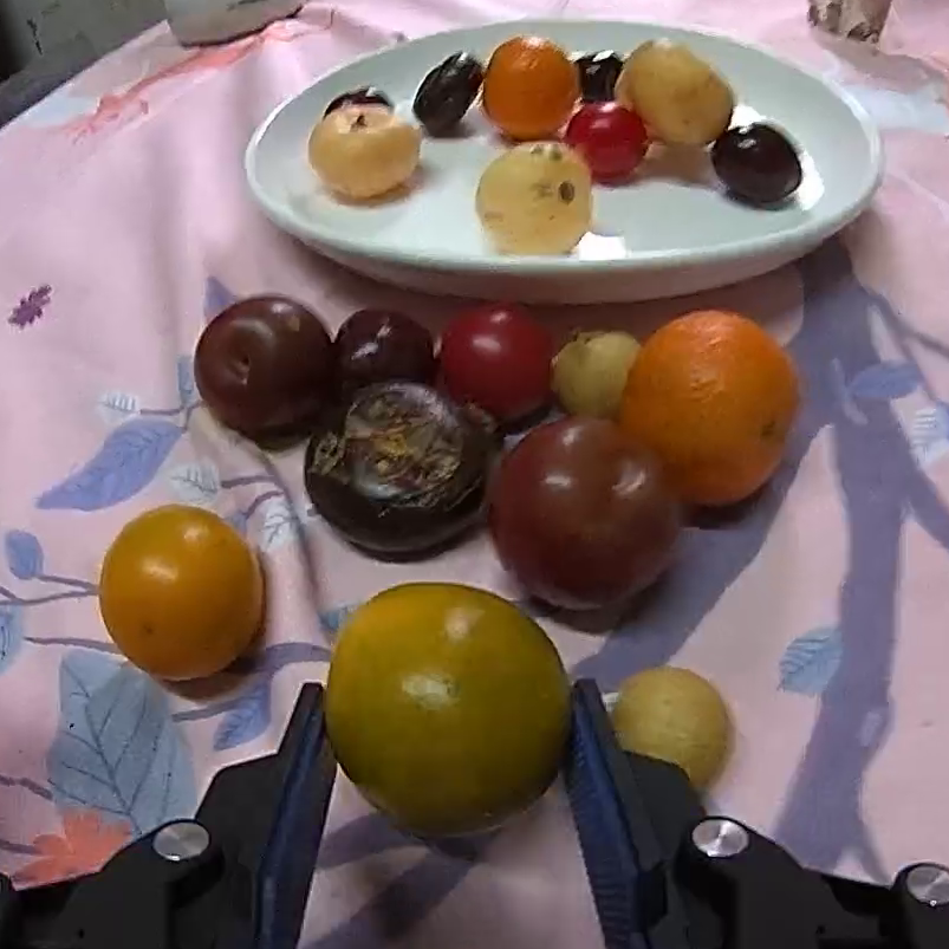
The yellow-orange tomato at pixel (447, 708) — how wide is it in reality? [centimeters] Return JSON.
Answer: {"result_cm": 3.8}
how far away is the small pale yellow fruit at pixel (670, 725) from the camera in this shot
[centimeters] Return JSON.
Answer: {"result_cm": 12.1}
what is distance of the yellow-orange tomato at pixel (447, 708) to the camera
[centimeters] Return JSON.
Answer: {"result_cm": 10.0}
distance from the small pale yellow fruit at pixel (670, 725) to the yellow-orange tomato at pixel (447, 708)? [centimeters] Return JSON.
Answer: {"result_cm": 4.5}
